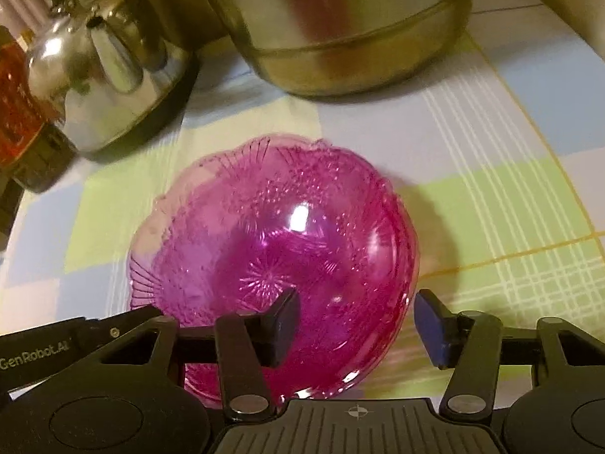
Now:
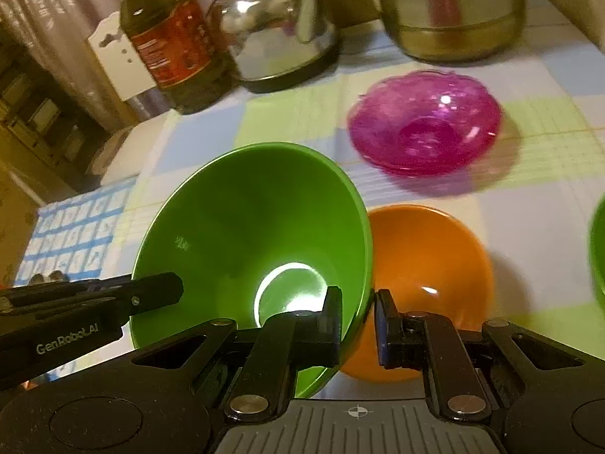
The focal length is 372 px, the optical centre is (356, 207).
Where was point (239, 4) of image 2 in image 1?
[45, 52]
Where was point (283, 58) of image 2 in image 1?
[109, 117]
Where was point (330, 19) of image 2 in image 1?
[174, 41]
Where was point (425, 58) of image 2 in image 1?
[303, 94]
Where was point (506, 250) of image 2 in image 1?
out of view
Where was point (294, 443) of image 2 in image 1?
on the gripper
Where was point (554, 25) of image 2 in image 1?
[516, 7]
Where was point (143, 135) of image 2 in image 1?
hidden
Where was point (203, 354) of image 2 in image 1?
on the gripper
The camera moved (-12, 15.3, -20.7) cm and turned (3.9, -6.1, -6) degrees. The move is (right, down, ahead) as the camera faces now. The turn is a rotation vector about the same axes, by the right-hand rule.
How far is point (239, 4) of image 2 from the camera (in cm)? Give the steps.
Same point in image 1: (45, 52)
Lens distortion: too large to triangulate
Depth by eye ~ 56.3 cm
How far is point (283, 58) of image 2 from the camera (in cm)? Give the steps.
Same point in image 1: (109, 117)
Lens distortion: too large to triangulate
Depth by eye ~ 61.6 cm
